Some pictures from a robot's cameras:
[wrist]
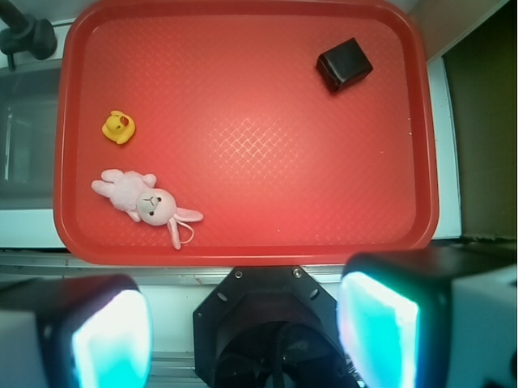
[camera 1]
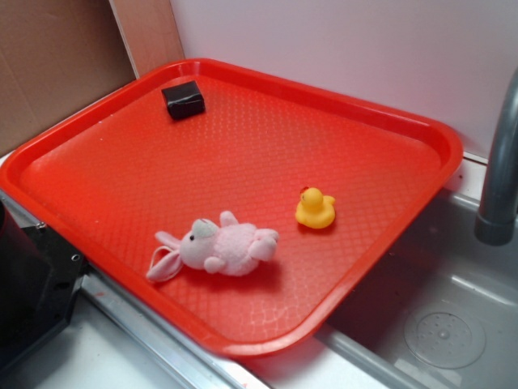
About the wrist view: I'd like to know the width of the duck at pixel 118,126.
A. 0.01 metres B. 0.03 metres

B

